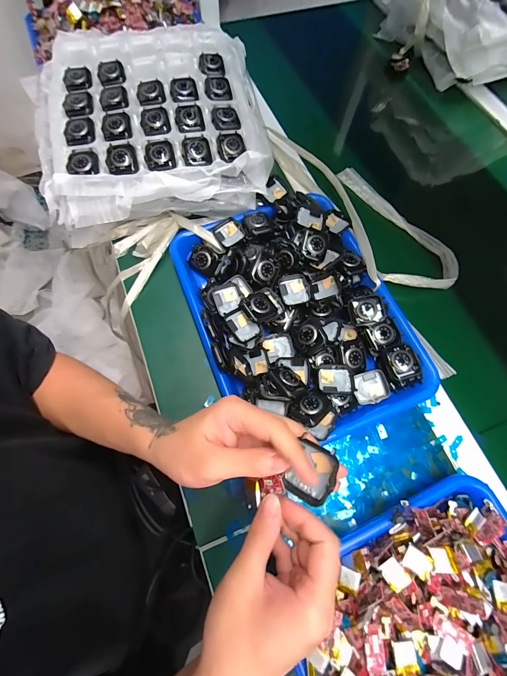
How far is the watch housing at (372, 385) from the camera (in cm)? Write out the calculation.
Endpoints: (354, 391), (390, 391)
Real span: about 4.4 cm
Span in pixels = 390 - 354 = 36 px
Focal length: about 300 px
Distance from the camera = focal length * real span / span in pixels = 300 * 4.4 / 36 = 36.7 cm
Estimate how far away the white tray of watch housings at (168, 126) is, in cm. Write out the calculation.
Endpoints: (35, 132), (267, 134)
Real span: about 35.4 cm
Span in pixels = sqrt((267 - 35)^2 + (134 - 132)^2) = 232 px
Distance from the camera = focal length * real span / span in pixels = 300 * 35.4 / 232 = 45.8 cm
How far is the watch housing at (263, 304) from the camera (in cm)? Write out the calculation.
Endpoints: (247, 314), (276, 295)
Real span: about 4.4 cm
Span in pixels = sqrt((276 - 247)^2 + (314 - 295)^2) = 35 px
Distance from the camera = focal length * real span / span in pixels = 300 * 4.4 / 35 = 37.7 cm
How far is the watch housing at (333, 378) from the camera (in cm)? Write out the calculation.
Endpoints: (317, 379), (353, 379)
Real span: about 4.2 cm
Span in pixels = 353 - 317 = 36 px
Distance from the camera = focal length * real span / span in pixels = 300 * 4.2 / 36 = 35.0 cm
